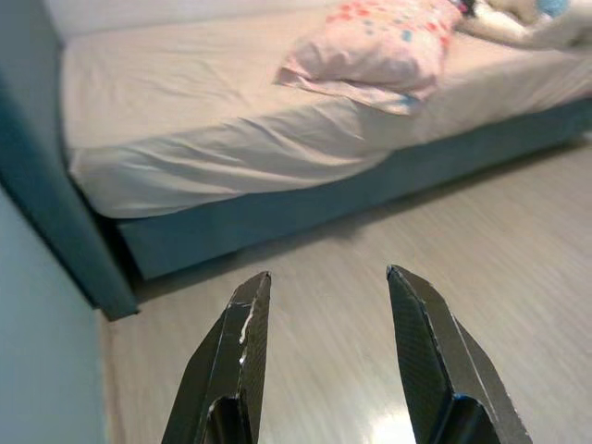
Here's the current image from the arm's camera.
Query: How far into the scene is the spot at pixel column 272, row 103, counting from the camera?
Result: Maybe 88.4 centimetres.
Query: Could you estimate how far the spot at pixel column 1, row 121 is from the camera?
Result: About 58.1 centimetres from the camera.
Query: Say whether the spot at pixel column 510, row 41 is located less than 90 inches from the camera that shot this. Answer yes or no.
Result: yes
